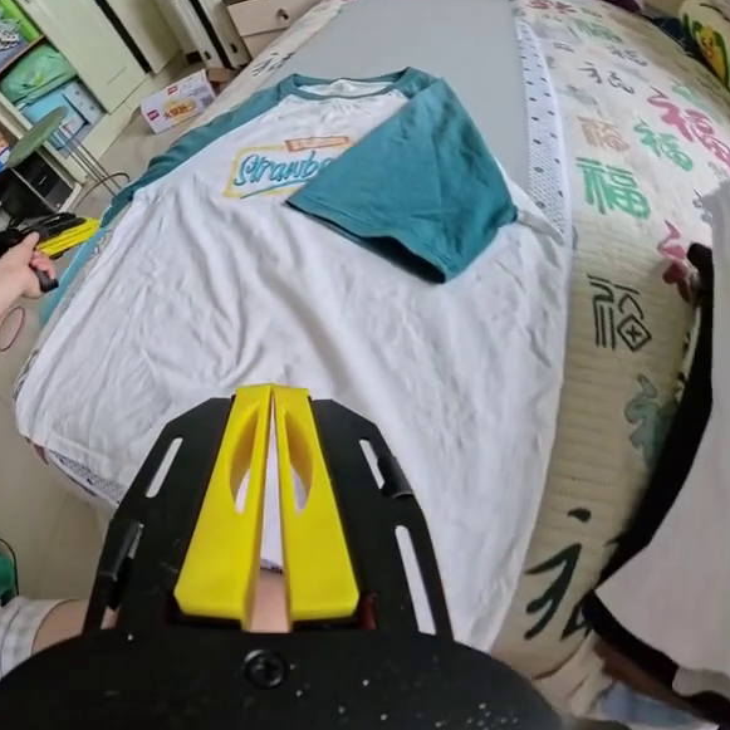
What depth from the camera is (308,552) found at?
0.210 ft

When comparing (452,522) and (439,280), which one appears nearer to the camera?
(452,522)

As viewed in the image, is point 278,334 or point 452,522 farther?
point 278,334

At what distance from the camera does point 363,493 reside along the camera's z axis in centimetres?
8.0

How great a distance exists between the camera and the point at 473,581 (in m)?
0.248

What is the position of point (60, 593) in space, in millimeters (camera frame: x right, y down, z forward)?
(-975, 773, 708)

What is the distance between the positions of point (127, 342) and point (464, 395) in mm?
369

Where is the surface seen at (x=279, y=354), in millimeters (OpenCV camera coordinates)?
(-80, -11, 326)

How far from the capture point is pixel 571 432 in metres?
0.301

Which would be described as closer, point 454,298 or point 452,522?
point 452,522

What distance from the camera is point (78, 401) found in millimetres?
327

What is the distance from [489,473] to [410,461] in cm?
6.7

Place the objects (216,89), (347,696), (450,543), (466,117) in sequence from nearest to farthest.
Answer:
1. (347,696)
2. (450,543)
3. (466,117)
4. (216,89)

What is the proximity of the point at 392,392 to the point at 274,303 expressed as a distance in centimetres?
15.0

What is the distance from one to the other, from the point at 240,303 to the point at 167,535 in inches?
12.78

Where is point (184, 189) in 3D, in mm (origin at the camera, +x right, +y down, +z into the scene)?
(-259, -279, 457)

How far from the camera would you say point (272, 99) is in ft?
1.732

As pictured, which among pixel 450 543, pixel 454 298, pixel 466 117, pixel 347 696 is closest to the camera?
pixel 347 696

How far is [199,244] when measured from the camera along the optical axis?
398mm

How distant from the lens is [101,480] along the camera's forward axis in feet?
0.998

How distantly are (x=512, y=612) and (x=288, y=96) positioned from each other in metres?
0.770

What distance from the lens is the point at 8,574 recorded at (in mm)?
714

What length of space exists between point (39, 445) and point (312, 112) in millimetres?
643
